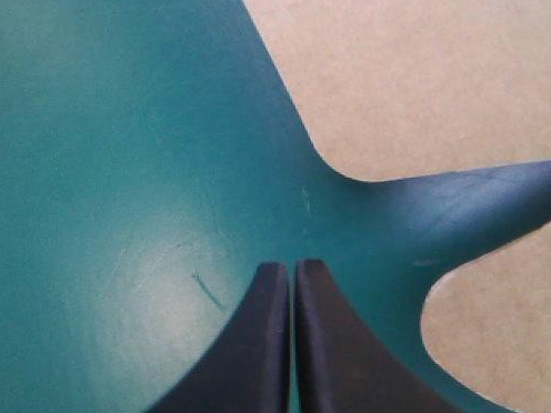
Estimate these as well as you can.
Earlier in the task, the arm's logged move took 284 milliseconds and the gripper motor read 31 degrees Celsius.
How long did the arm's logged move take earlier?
The logged move took 284 milliseconds.
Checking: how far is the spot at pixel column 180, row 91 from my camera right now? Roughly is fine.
0.22 m
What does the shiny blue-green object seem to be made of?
It seems to be made of smooth plastic or painted metal.
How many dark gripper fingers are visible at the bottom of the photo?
There are two dark gripper fingers.
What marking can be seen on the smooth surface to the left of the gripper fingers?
A short dark scratch-like line
